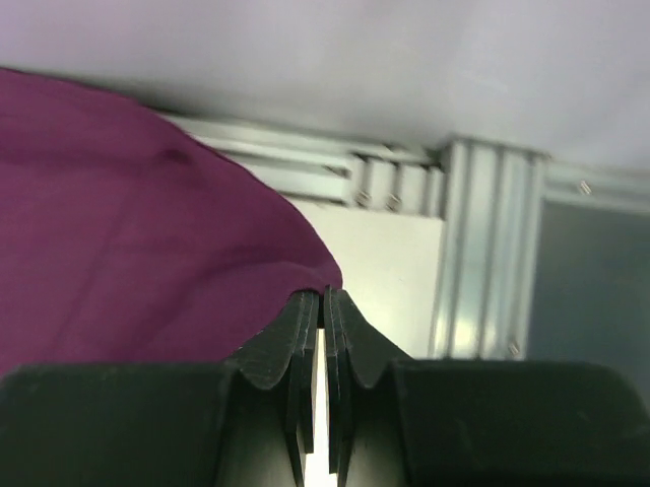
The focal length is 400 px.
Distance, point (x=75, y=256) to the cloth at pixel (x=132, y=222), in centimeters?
About 5.2 cm, straight-line.
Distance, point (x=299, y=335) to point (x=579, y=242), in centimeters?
About 38.4 cm, straight-line.
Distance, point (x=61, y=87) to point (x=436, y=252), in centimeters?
About 32.3 cm, straight-line.
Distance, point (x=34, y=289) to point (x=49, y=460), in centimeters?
About 34.6 cm, straight-line.
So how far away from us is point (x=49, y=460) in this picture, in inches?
I'd say 1.1 in.
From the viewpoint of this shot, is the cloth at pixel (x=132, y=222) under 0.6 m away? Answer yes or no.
yes
